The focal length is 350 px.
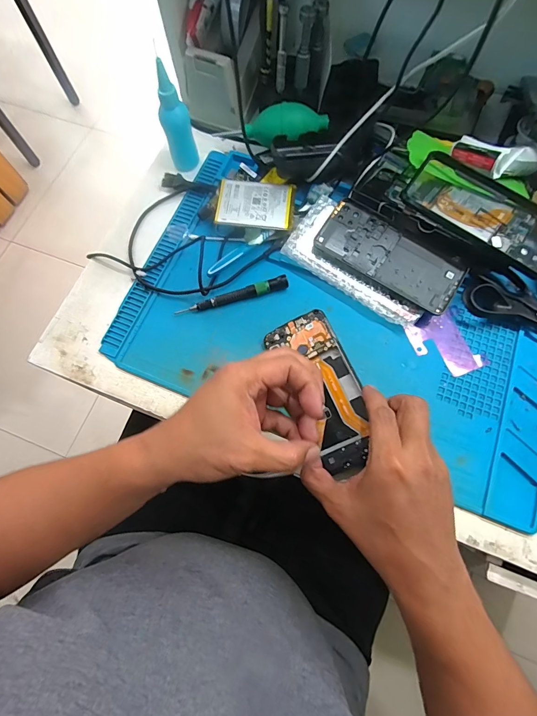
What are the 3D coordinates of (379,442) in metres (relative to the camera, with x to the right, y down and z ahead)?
(0.087, 0.067, 0.278)

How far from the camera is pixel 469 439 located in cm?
35.9

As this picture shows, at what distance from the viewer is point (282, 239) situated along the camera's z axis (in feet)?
1.363

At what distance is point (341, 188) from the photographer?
0.450m

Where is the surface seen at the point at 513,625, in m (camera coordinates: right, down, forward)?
(0.722, 0.787, 1.037)

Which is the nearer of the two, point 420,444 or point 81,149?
point 420,444

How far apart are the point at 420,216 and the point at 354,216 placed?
7.3cm

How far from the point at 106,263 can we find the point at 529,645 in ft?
4.771

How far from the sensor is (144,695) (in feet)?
0.741

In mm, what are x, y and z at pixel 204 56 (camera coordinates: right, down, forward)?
(-75, -353, 411)

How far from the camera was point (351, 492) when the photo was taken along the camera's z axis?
285 mm

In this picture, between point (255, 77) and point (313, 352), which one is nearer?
point (313, 352)

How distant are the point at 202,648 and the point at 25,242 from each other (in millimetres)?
1567

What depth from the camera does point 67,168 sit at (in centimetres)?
145.7

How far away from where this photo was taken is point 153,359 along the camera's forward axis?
1.274 ft

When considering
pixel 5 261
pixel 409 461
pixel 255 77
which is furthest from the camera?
pixel 5 261

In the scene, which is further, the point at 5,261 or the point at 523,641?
the point at 5,261

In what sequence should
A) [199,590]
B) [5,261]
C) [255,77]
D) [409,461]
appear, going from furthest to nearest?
[5,261], [255,77], [199,590], [409,461]

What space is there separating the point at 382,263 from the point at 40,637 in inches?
17.14

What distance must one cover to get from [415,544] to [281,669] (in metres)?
0.146

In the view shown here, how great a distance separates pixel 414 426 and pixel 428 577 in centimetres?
10.7

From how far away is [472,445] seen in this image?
1.170 ft

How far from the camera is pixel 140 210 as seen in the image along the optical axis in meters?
0.451
